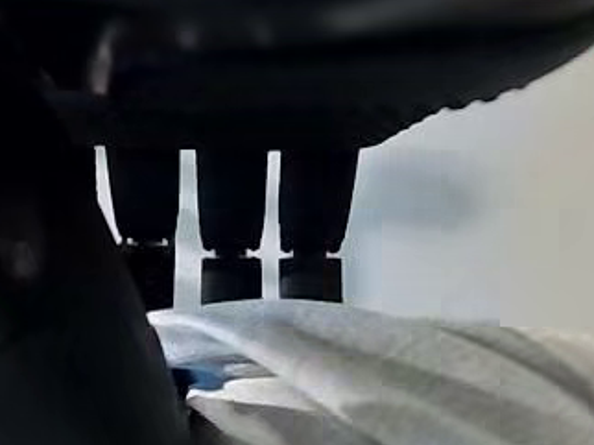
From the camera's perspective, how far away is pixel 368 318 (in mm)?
105

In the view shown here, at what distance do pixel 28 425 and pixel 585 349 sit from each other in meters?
0.109

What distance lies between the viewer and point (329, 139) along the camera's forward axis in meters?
0.089

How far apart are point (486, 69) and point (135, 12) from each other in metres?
0.041

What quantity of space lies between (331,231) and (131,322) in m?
0.079

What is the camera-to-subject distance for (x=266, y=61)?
0.062 m

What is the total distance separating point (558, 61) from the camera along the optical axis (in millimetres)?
78

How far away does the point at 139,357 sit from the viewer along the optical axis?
0.059 metres

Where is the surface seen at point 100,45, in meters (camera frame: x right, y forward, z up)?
(-0.019, 0.055, 0.017)

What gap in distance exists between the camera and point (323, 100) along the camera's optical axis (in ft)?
0.234

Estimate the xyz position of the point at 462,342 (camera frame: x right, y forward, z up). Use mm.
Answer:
(29, 103, -22)

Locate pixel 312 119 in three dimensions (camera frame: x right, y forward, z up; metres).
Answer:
(0.002, 0.077, 0.013)

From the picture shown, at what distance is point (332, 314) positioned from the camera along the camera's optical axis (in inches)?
4.06

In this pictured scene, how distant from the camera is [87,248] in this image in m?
0.050

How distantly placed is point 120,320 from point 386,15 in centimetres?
3.9

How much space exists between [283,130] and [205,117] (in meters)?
0.014

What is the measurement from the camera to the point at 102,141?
7.5cm
